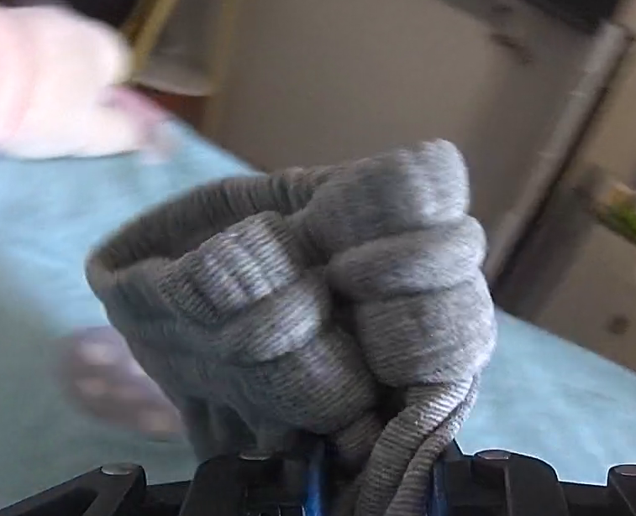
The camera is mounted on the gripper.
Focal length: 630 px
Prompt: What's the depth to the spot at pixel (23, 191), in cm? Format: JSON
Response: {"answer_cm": 47.5}

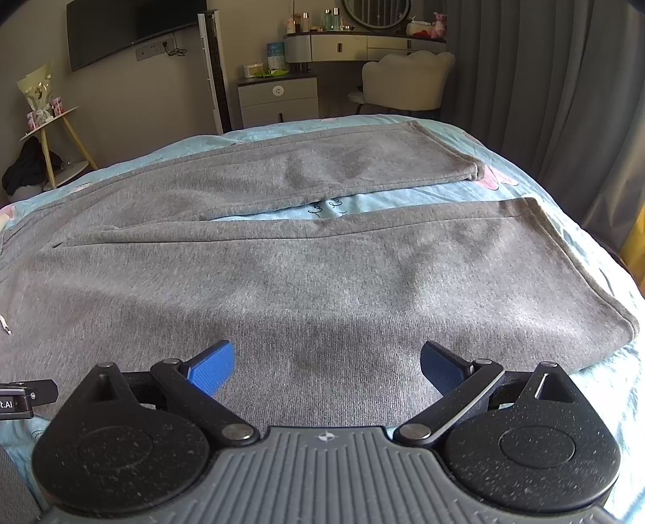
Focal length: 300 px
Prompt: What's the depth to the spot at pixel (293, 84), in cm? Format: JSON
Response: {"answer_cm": 122.0}

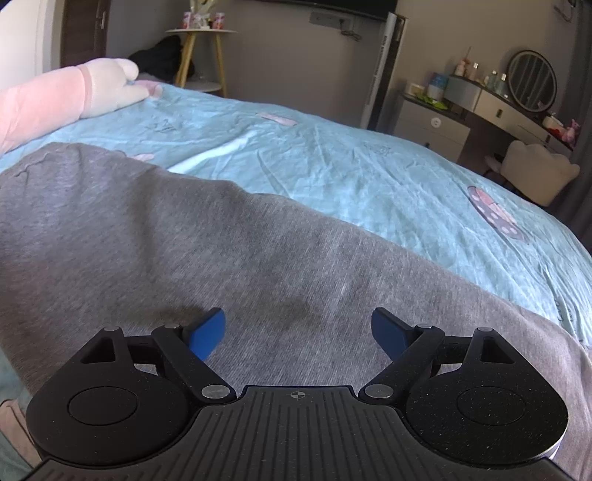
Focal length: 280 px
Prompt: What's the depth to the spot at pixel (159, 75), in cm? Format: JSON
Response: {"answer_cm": 141.3}

